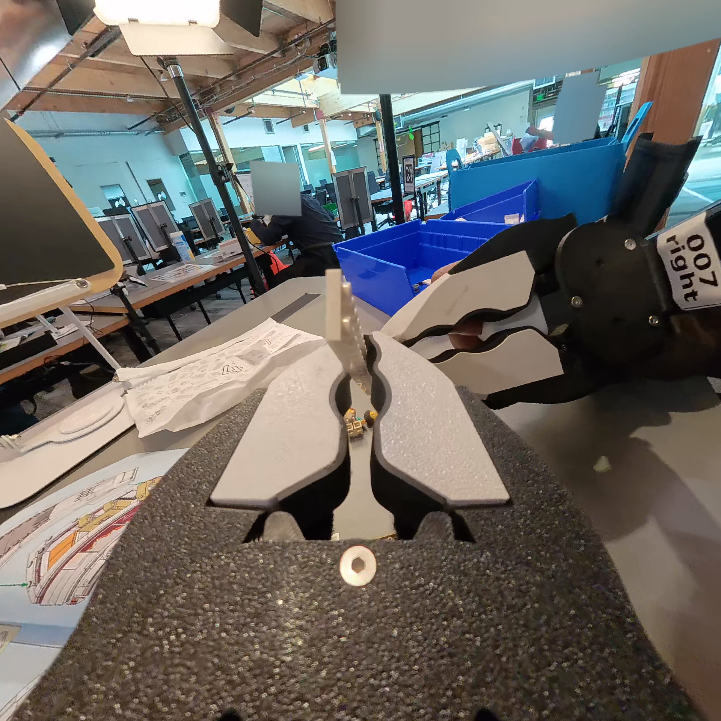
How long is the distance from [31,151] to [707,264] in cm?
68.6

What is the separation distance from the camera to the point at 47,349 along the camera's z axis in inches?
49.32

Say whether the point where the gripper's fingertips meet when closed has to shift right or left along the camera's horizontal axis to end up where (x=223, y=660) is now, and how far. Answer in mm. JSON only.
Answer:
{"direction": "left", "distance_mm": 18}

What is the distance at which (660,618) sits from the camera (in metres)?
0.15

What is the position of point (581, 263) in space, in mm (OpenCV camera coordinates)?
(109, -48, 149)

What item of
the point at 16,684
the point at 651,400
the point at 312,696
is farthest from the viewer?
the point at 651,400

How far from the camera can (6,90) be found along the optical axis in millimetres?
3107

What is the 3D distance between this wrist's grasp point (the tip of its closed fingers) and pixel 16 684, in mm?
283

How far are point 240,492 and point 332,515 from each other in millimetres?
187

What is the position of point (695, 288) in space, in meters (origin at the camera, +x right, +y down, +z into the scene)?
(0.151, -0.033, 0.136)

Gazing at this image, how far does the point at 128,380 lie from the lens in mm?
474

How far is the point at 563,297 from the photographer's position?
0.15 metres

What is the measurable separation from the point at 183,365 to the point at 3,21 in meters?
4.68

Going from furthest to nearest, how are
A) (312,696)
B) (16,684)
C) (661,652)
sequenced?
(16,684) > (661,652) > (312,696)

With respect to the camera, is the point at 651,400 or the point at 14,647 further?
the point at 651,400

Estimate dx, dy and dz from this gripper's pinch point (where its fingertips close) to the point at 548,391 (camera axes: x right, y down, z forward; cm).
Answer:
(9.3, 2.5, 0.6)

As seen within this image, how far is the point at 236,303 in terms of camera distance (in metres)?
3.85

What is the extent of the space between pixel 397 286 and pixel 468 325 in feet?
0.79

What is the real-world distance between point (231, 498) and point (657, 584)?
0.23 m

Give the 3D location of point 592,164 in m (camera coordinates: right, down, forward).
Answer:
(0.522, -0.442, 0.682)

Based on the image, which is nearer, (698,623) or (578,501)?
(698,623)

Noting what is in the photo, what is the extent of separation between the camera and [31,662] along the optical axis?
0.18 m

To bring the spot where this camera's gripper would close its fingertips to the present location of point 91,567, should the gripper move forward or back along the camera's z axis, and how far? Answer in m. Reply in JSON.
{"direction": "forward", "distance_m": 0.038}

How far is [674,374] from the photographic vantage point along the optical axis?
239mm

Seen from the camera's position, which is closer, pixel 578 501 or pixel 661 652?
pixel 661 652

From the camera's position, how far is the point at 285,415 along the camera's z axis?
3.32 inches

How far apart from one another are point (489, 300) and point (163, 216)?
112.81 inches
